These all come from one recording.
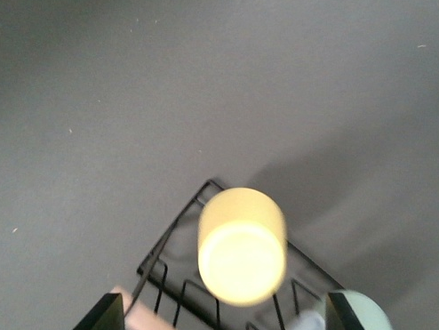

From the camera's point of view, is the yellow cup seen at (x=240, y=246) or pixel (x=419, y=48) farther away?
Pixel (x=419, y=48)
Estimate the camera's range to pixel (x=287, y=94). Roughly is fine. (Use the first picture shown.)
0.35 m
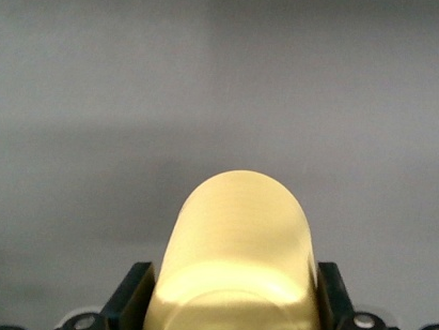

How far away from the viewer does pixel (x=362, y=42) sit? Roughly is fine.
0.37 m
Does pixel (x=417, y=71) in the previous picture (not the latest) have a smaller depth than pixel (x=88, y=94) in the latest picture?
Yes
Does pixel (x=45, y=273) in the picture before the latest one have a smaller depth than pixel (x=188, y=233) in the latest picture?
No
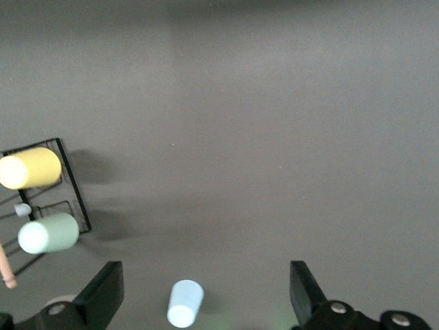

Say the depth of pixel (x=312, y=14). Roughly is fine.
0.55 m
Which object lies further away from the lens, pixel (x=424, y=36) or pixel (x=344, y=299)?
Pixel (x=344, y=299)
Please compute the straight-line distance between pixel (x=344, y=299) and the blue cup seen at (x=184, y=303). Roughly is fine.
0.38 m
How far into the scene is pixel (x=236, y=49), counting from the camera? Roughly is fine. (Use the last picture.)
0.57 m
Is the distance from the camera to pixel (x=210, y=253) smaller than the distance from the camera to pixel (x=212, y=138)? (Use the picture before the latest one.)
Yes
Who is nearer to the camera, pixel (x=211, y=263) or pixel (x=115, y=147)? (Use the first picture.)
Pixel (x=211, y=263)
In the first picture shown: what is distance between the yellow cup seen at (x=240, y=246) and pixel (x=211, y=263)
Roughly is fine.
0.02 m
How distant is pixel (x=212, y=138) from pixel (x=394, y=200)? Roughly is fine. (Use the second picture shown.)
0.19 m
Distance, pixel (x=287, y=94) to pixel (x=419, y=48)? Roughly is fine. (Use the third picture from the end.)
0.14 m
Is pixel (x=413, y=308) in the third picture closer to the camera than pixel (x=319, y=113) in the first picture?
No
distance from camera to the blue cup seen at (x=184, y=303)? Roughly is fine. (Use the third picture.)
0.61 m
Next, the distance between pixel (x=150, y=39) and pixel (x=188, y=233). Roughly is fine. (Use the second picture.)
0.27 m
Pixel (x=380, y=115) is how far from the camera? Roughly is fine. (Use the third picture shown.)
0.58 m
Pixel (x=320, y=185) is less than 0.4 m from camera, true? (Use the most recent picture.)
No
